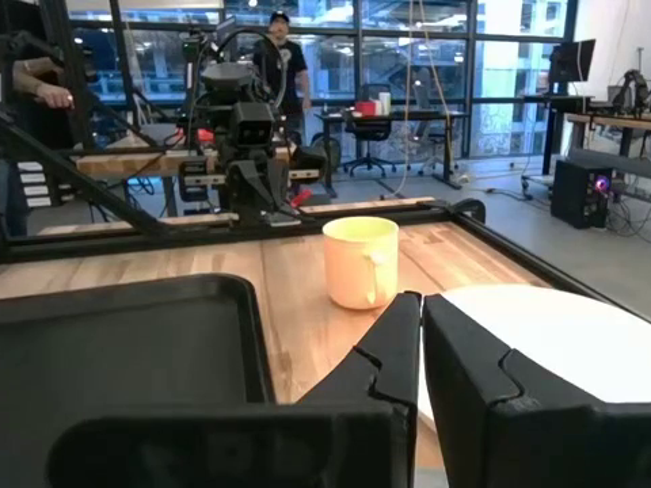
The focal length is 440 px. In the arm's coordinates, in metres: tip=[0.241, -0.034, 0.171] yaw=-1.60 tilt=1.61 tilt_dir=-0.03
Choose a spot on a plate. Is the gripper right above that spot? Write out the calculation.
Plate: pixel (567, 344)
Going straight down, the gripper lands: below the picture
Error right in the picture ≈ 0.162 m
Error up in the picture ≈ 0.286 m
Picture right, in the arm's axes = (cos(yaw), sin(yaw)) = (cos(-1.60), sin(-1.60)) = (-0.029, -1.000)
Picture up, in the arm's axes = (-sin(yaw), cos(yaw)) = (1.000, -0.029)
Move = error right × picture right + error up × picture up = 0.162 × (-0.029, -1.000) + 0.286 × (1.000, -0.029) = (0.281, -0.170) m
Goal = tip + move = (0.241, -0.034) + (0.281, -0.170) = (0.522, -0.204) m
Distance to move = √(0.281² + (-0.170)²) = 0.328 m
Lined up (within 0.02 m)? 0.328 ≥ 0.02, so no
